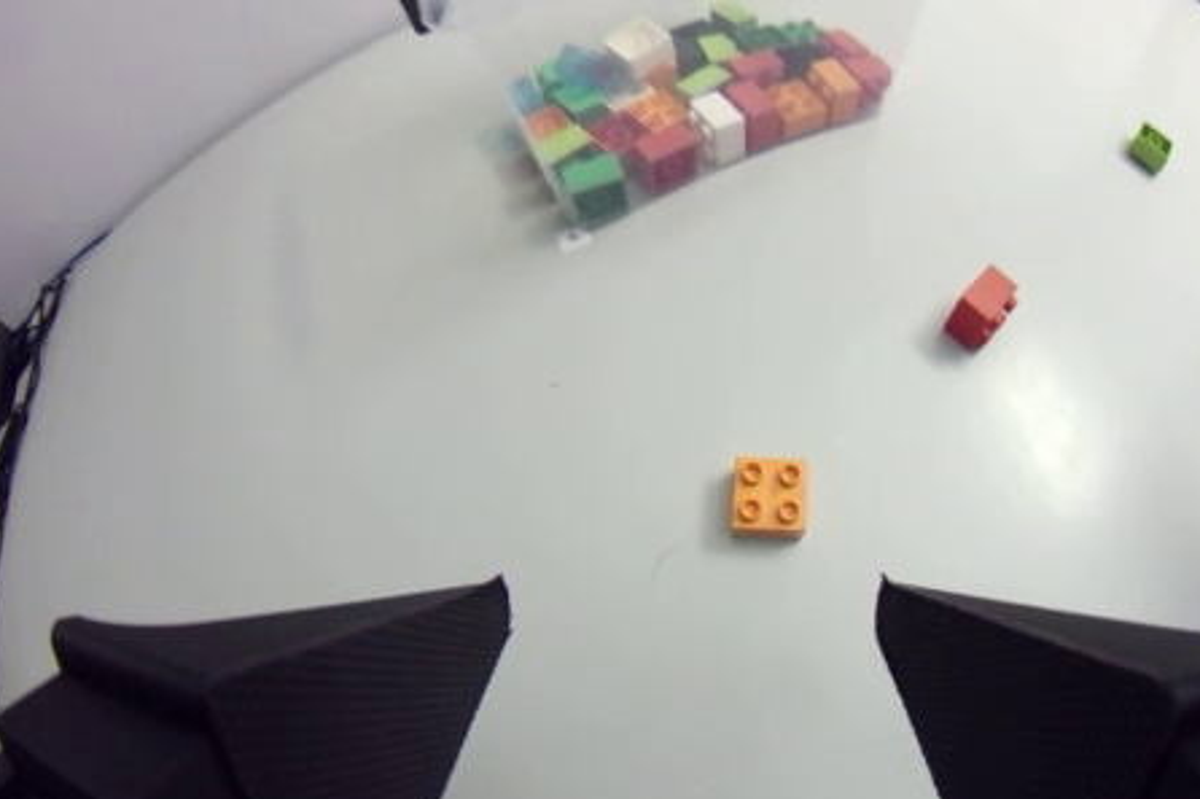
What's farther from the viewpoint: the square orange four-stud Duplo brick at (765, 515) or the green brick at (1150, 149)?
the green brick
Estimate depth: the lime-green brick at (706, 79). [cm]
26.9 cm
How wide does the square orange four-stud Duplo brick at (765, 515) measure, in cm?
3.1 cm
